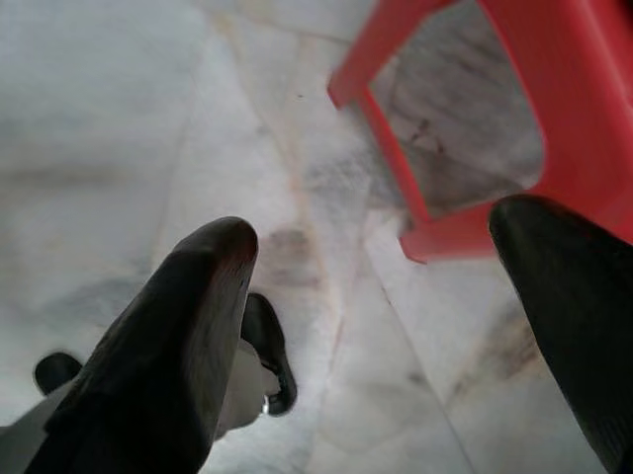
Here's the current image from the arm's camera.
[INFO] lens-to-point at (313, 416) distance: 25.6 in
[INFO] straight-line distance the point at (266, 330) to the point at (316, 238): 6.4 in
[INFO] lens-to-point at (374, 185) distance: 25.6 in
